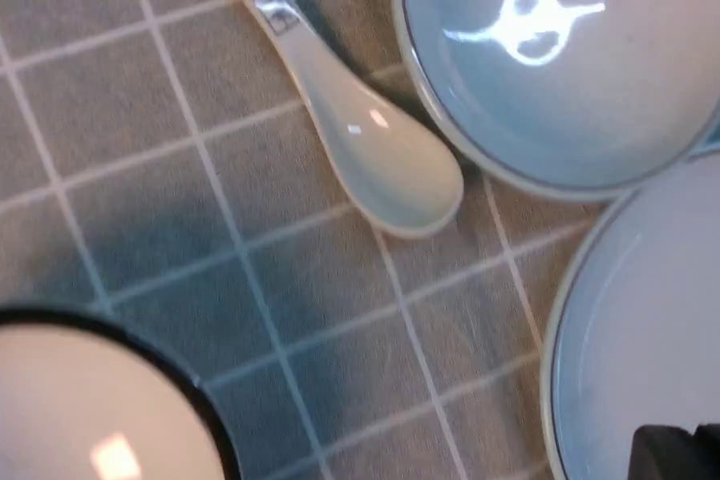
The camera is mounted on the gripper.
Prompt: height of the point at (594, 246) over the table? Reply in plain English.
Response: The point at (594, 246) is 1.6 cm above the table.

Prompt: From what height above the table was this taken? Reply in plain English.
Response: The lens's height over the table is 25.8 cm.

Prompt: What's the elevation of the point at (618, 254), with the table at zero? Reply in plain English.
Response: Measured up from the table, the point at (618, 254) is at 1.5 cm.

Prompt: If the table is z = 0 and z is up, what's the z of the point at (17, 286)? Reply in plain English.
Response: Measured up from the table, the point at (17, 286) is at 0.0 cm.

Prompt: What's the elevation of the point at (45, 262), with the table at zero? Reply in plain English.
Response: Measured up from the table, the point at (45, 262) is at 0.0 cm.

